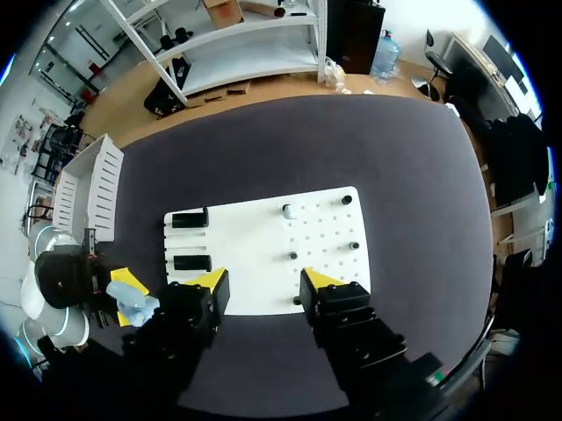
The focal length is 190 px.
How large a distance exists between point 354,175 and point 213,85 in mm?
1409

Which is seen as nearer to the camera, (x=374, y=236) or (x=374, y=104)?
(x=374, y=236)

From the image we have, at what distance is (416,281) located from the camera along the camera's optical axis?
19.7 centimetres

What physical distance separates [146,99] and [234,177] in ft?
5.89

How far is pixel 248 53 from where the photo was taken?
1.18 m

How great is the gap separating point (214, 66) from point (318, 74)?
86.6 centimetres

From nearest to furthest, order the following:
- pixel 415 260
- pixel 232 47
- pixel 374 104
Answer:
1. pixel 415 260
2. pixel 374 104
3. pixel 232 47

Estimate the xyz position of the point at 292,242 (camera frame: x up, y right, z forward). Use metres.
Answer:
(-0.048, 0.029, 0.234)

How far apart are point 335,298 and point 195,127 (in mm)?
353

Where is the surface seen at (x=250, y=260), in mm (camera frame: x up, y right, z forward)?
(-74, -26, 236)

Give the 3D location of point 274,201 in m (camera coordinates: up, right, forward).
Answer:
(0.005, 0.006, 0.250)

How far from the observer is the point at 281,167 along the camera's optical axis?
0.27 meters

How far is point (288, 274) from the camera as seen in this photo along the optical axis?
0.741 feet

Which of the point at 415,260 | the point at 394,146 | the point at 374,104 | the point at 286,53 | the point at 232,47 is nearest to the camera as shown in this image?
the point at 415,260

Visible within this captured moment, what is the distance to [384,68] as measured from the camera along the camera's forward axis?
3.298ft

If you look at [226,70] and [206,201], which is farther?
[226,70]

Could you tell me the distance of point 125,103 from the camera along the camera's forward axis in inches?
62.75

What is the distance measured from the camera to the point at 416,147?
24.1 cm

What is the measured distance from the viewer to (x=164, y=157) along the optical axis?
0.31 meters

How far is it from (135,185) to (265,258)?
0.987ft

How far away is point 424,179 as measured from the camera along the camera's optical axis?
22.8cm

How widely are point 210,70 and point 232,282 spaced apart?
64.35 inches
